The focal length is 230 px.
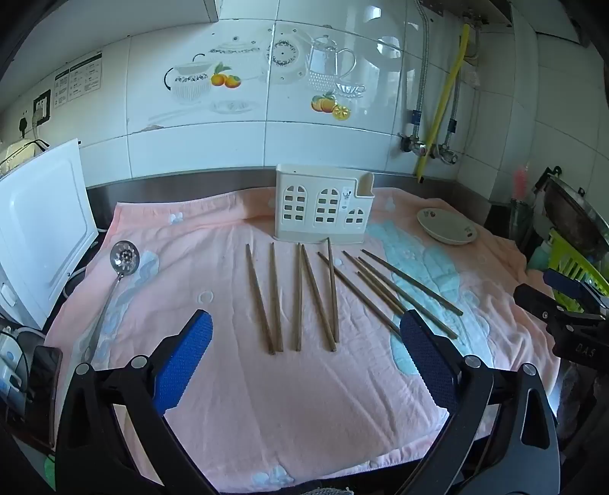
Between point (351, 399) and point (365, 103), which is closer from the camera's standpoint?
point (351, 399)

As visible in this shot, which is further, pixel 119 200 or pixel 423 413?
pixel 119 200

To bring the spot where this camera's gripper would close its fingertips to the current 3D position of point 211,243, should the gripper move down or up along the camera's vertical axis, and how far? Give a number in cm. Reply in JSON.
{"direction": "up", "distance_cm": 4.1}

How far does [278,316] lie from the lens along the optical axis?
0.310 m

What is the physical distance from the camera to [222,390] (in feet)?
0.692

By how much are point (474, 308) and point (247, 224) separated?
0.503m

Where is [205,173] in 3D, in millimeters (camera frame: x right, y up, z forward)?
(-223, 160, 466)

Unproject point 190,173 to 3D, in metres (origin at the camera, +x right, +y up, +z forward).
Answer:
(-0.256, 0.160, 0.455)

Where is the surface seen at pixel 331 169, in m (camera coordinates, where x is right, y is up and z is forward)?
(0.049, 0.155, 0.457)

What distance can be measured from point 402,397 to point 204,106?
60.8 centimetres

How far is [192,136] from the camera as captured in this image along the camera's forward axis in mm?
430

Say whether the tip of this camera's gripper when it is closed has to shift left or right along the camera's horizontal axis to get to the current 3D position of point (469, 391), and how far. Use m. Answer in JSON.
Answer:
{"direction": "right", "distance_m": 0.051}

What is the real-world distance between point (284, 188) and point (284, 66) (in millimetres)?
286

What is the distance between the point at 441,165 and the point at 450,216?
0.179m

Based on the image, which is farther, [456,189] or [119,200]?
[456,189]

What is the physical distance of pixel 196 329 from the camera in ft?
0.301

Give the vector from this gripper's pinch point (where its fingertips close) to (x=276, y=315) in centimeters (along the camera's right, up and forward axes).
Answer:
(-4.2, -6.1, 18.2)

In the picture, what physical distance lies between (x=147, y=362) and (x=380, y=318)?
318 mm

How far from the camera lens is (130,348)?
219 millimetres

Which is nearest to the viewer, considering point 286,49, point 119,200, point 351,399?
point 351,399

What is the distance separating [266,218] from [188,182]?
7.99 inches

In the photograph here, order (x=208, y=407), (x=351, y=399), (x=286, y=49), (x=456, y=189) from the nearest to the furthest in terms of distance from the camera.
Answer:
(x=208, y=407) → (x=351, y=399) → (x=286, y=49) → (x=456, y=189)

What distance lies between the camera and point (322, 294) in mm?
359

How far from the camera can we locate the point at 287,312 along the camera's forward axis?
32.1 centimetres

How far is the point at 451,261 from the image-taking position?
0.469 m

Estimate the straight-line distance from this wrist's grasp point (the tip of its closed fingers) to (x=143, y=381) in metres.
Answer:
0.095

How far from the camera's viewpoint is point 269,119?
460mm
